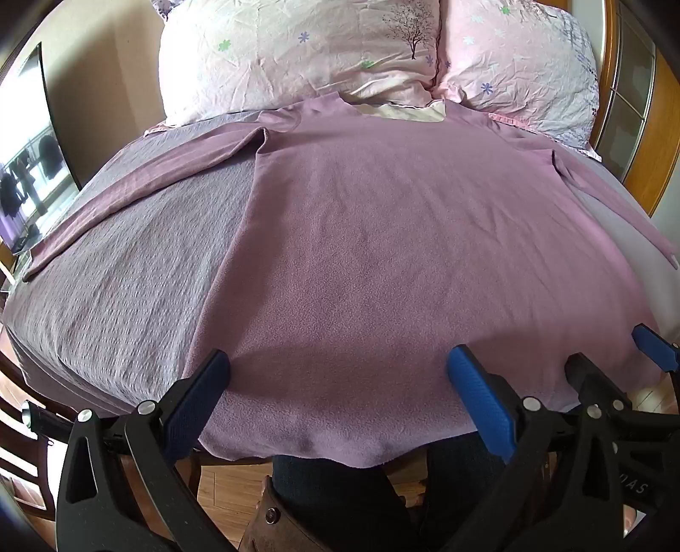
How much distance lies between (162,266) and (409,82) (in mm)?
450

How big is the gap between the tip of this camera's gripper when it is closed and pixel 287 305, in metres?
0.033

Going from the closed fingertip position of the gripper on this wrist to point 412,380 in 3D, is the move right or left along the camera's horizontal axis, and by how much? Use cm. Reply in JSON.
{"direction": "right", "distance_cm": 3.3}

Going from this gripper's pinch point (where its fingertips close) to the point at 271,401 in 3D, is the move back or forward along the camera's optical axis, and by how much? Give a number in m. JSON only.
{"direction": "back", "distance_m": 0.030}

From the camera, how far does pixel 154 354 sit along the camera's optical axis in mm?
114

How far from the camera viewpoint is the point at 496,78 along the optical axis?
1.023 feet

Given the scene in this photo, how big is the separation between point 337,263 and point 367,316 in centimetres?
3.8

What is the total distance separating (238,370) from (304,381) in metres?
0.031

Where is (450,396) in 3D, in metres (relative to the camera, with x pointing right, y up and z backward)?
(0.050, -0.053, -0.100)

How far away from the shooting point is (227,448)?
0.101m

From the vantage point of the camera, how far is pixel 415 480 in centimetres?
62.3

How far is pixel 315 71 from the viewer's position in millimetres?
325

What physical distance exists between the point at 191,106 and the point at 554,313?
584 millimetres

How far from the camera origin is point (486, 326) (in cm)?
12.0

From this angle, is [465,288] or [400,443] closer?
[400,443]

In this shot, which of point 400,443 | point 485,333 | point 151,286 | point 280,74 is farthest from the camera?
point 280,74

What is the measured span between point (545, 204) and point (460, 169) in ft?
0.324

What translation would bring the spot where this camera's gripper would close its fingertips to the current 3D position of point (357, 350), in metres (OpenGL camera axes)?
(0.009, 0.002, 0.015)

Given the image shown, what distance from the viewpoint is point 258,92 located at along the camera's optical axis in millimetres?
346

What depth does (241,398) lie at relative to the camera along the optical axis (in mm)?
101

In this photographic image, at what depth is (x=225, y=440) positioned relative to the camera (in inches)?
3.87

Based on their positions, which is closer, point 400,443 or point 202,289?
point 400,443

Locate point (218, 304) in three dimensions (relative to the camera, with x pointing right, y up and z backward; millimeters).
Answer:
(-62, -14, -125)

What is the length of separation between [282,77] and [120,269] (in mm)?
374

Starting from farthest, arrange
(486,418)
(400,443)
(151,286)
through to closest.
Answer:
(151,286), (400,443), (486,418)

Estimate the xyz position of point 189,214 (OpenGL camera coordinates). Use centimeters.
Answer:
(-12.5, 5.3, -19.0)

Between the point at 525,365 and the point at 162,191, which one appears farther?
the point at 162,191
